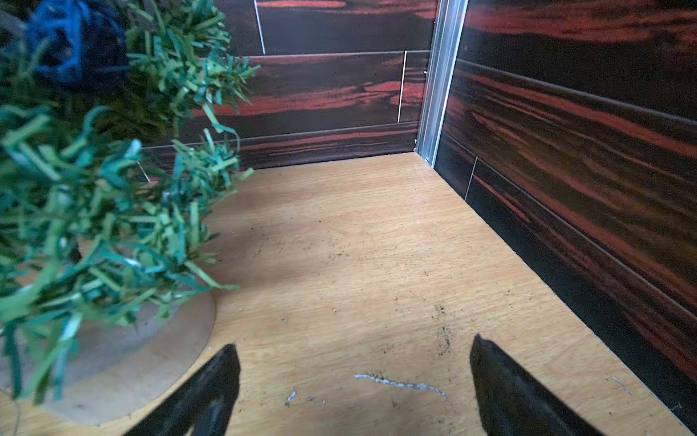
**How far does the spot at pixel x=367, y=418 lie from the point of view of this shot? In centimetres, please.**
approximately 16.2 cm

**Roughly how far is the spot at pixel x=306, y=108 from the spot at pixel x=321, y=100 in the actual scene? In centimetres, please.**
approximately 2.8 cm

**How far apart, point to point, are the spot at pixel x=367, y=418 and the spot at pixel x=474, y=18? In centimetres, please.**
approximately 47.4 cm

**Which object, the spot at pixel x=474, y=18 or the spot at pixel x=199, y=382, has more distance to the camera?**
the spot at pixel x=474, y=18

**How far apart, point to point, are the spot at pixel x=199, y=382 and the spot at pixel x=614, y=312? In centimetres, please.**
approximately 33.8 cm

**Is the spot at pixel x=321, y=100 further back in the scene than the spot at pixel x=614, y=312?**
yep

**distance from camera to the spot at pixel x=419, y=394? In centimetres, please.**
approximately 17.3 cm

